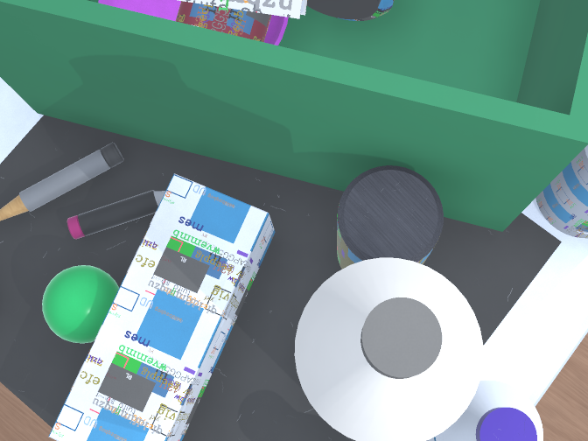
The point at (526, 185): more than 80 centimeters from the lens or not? no
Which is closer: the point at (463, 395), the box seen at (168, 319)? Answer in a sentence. Checking the point at (463, 395) against the box seen at (168, 319), the one with less depth is the point at (463, 395).
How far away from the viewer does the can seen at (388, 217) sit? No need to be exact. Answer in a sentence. The estimated depth of the can seen at (388, 217) from the camera is 52 centimeters.
